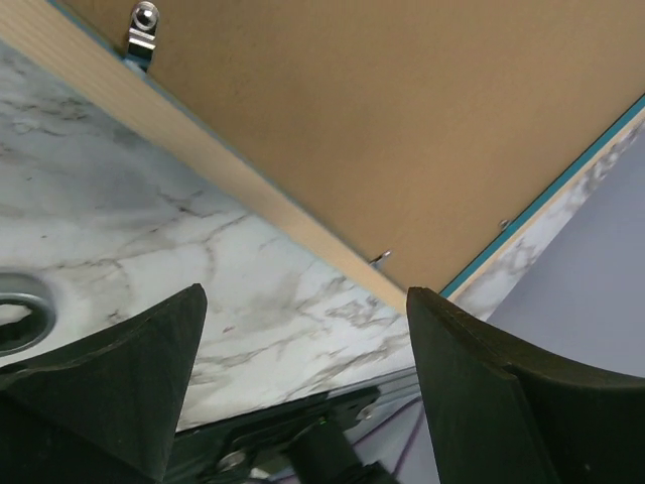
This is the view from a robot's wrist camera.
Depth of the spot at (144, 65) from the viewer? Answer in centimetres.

12.6 centimetres

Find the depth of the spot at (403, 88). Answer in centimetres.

19.3 centimetres

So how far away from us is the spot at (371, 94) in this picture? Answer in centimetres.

18.4 centimetres

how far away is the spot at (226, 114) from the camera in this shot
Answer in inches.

5.9 inches

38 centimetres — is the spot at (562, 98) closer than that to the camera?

yes

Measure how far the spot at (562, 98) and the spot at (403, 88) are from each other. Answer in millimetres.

163 millimetres

